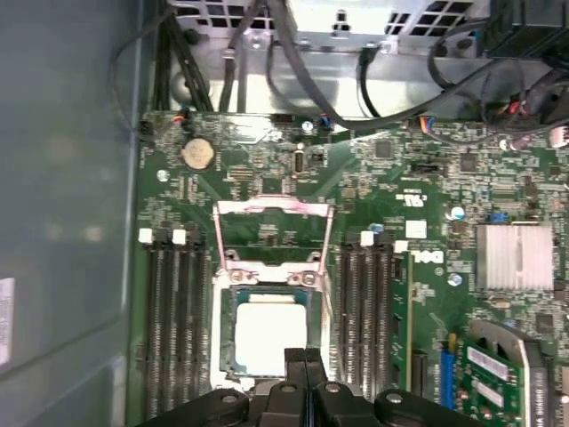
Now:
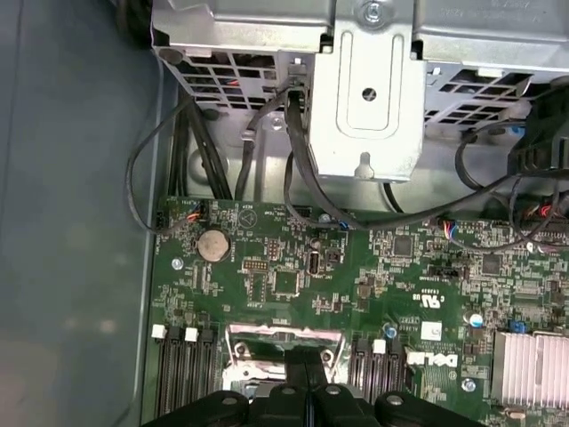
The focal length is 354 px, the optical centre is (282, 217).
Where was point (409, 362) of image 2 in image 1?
[396, 251]
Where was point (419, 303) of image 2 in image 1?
[402, 203]
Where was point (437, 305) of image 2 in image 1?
[420, 204]
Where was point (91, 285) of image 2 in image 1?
[76, 158]
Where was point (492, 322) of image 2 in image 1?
[473, 218]
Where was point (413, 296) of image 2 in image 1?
[397, 196]
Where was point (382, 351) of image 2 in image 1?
[370, 244]
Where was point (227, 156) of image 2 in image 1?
[209, 77]
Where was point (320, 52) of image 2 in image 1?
out of view
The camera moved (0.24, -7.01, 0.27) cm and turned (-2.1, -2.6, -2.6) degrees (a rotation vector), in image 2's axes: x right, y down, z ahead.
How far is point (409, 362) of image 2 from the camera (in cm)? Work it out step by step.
Match in image 1: (396, 251)
Lens distortion: small
Corrected for the turn = (396, 251) rotated by (2.1, 2.6, 2.6) degrees = (412, 244)
Disparity in y = 244 − 362 = -118 px
Pixels from centre = 244 − 217 = 27 px
Depth = (focal length × move down − pixels from centre × move ahead) / disparity = (354 × (-7.01) − 27 × 0.27) / (-118) = (-2481.54 − 7.29) / (-118) = -2488.83 / (-118) = 21.1 cm
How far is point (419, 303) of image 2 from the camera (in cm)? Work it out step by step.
Match in image 1: (402, 203)
Lens distortion: small
Corrected for the turn = (402, 203) rotated by (2.1, 2.6, 2.6) degrees = (421, 196)
Disparity in y = 196 − 303 = -107 px
Pixels from centre = 196 − 217 = -21 px
Depth = (focal length × move down − pixels from centre × move ahead) / disparity = (354 × (-7.01) − (-21) × 0.27) / (-107) = (-2481.54 − (-5.67)) / (-107) = -2475.87 / (-107) = 23.1 cm
